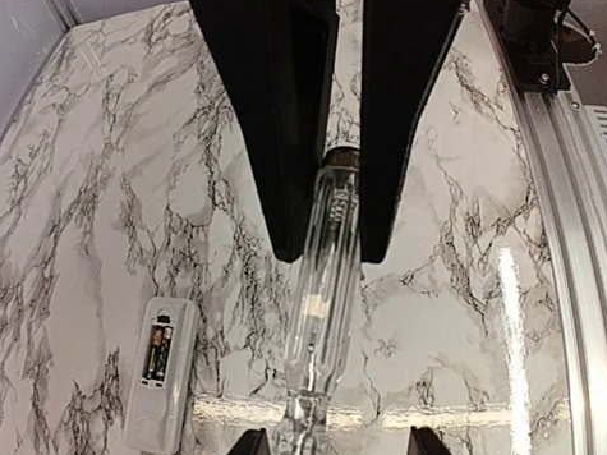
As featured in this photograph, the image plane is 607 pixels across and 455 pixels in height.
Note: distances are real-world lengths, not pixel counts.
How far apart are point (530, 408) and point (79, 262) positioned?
439 millimetres

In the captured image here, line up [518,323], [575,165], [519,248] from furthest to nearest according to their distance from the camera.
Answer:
[575,165] > [519,248] > [518,323]

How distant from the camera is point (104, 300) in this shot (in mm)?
384

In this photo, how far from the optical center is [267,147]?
84mm

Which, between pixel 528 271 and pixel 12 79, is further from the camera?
pixel 12 79

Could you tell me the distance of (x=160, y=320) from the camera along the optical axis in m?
0.343

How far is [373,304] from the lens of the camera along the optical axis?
0.342 metres

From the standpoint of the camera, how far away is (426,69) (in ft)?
0.220

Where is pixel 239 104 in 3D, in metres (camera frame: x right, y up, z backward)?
(-0.012, 0.024, -0.080)

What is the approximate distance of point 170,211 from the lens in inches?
16.59

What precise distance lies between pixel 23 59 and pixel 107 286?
0.513 meters

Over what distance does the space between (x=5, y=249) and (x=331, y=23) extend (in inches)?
19.90

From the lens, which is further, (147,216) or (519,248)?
(147,216)

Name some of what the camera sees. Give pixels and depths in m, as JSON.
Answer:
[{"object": "white remote control", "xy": [160, 376], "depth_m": 0.320}, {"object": "batteries", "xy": [155, 352], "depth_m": 0.331}, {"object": "screwdriver", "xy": [326, 293], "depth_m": 0.099}]

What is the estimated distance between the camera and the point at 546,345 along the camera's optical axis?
297 mm

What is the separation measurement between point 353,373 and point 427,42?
0.953 feet

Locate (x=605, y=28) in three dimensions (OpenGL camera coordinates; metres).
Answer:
(0.424, 0.285, -0.463)

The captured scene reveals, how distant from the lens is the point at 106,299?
385 mm
